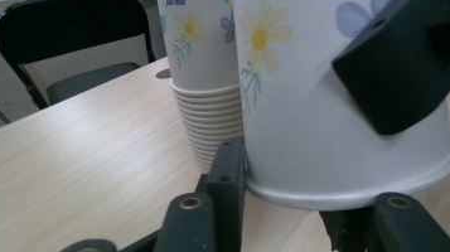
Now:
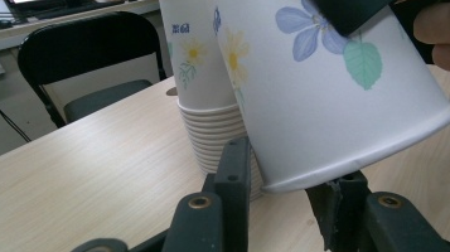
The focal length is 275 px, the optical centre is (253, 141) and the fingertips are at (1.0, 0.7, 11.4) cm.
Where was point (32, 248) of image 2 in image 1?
[12, 236]
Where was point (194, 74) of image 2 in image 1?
[190, 52]
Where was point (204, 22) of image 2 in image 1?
out of view
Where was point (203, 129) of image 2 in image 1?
[197, 111]
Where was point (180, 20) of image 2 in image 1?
out of view
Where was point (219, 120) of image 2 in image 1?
[216, 102]
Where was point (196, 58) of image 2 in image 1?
[191, 34]
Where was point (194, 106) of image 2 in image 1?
[188, 87]
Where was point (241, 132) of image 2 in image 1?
[239, 116]
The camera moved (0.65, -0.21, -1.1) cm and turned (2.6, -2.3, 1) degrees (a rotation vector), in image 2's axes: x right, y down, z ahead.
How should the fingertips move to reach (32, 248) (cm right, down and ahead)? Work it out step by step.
Same point in image 1: (12, 236)
Lens distortion: small
With the camera's turn undone = (12, 236) rotated by (-2.6, 2.3, -1) degrees = (29, 251)
Disparity in x = 29 - 32 = -3 px, too small to triangulate
Depth ≈ 25.0 cm
Right of the camera ≈ -20.4 cm
Down from the camera ≈ 9.9 cm
From the fingertips = (right, down, depth) - fingertips = (-20.4, 9.9, 25.0) - (1.0, 0.7, 11.4) = (-21.4, 9.2, 13.6) cm
Between the fingers? no
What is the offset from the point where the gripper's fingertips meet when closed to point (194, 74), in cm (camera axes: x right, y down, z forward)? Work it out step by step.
Same point in image 1: (190, 52)
Lens distortion: small
With the camera's turn undone = (190, 52) rotated by (-2.6, 2.3, -1) degrees = (201, 67)
Disparity in x = 201 - 194 = 7 px, too small to triangulate
Depth ≈ 19.4 cm
Right of the camera = (x - centre x) * depth / focal length = (194 - 253) * 19.4 / 275 = -4.2 cm
Down from the camera = (y - centre y) * depth / focal length = (74 - 141) * 19.4 / 275 = -4.7 cm
From the fingertips = (right, down, depth) - fingertips = (-4.2, -4.7, 19.4) - (1.0, 0.7, 11.4) = (-5.2, -5.4, 8.0) cm
Between the fingers? no
